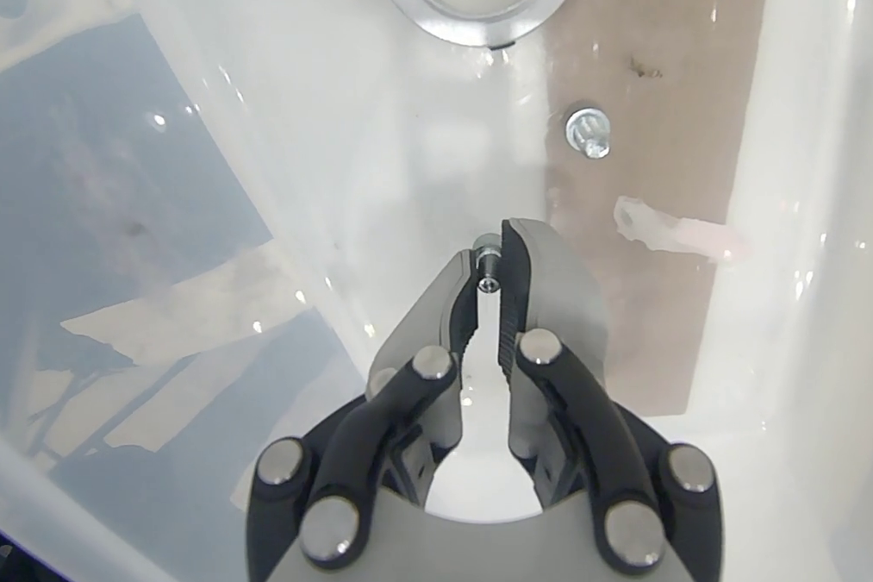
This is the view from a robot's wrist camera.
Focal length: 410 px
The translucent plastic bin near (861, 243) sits 14 centimeters from the camera.
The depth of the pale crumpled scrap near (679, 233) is 14 centimeters.
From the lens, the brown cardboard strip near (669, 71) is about 12 centimeters away.
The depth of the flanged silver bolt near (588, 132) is 12 centimeters.
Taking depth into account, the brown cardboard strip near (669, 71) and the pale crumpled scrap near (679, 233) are 5 centimeters apart.
